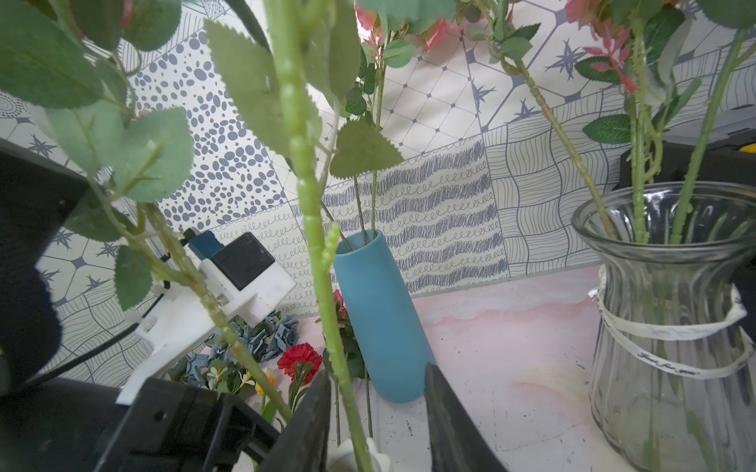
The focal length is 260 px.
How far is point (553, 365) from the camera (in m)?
0.337
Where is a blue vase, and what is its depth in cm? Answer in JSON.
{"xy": [387, 325], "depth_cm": 32.6}
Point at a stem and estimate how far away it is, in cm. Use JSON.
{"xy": [547, 112], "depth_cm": 23.1}
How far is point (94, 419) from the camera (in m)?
0.101
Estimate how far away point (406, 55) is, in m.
0.327
